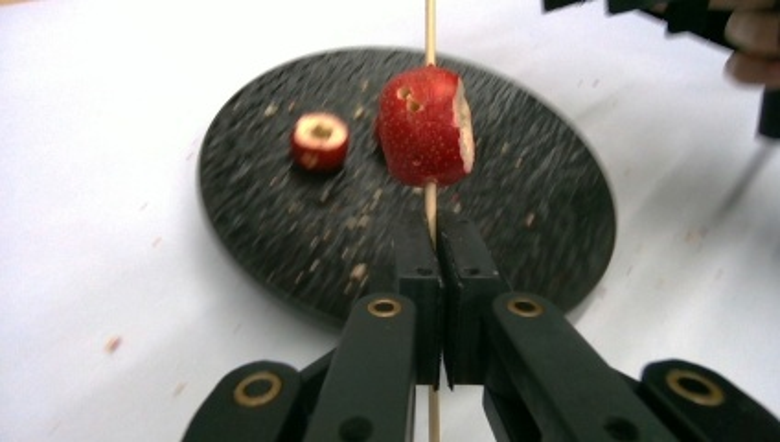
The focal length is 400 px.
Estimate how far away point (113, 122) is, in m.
0.224
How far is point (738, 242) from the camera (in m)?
0.228
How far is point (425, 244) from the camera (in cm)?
8.7
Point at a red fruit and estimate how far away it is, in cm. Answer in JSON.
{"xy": [424, 120], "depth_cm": 8.0}
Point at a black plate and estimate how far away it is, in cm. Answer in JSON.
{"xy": [302, 223], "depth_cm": 18.0}
